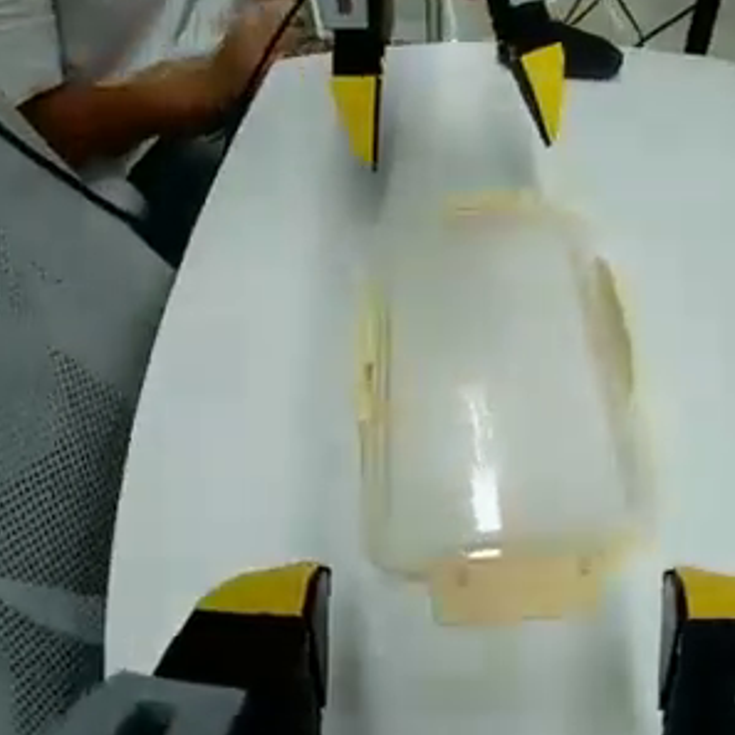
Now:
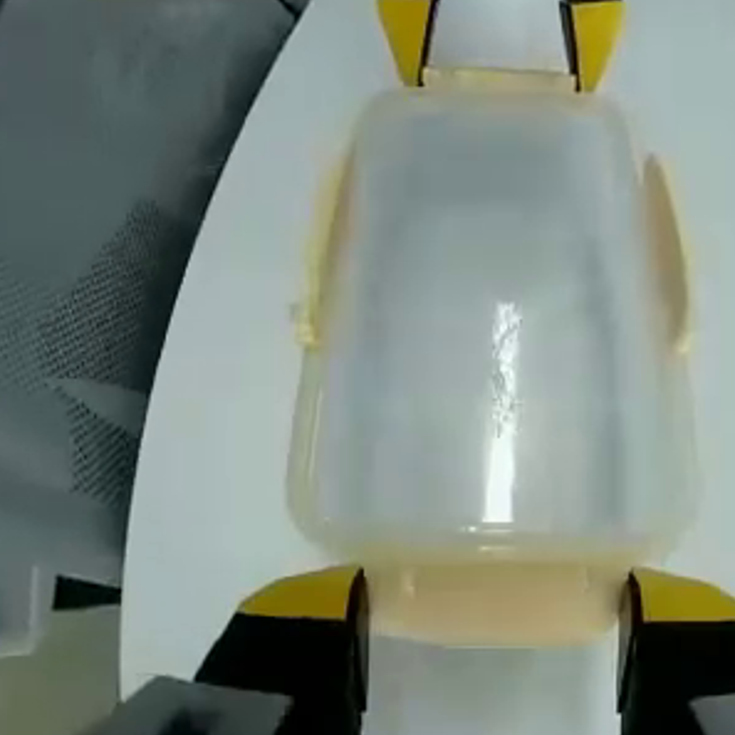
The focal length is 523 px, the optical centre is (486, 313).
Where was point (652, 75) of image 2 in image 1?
[727, 408]
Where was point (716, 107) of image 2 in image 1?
out of view
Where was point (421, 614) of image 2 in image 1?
moved
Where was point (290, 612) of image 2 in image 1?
on the gripper
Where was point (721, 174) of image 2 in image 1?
out of view
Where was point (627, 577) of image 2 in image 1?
on the gripper
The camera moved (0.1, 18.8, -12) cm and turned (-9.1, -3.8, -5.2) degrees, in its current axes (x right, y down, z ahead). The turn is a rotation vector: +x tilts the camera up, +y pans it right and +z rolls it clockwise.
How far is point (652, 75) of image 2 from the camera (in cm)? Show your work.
In image 1: (727, 408)
Lens distortion: too large to triangulate
Depth: about 33.0 cm
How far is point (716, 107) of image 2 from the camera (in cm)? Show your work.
In image 1: out of view, so can't triangulate
Depth: about 31.7 cm
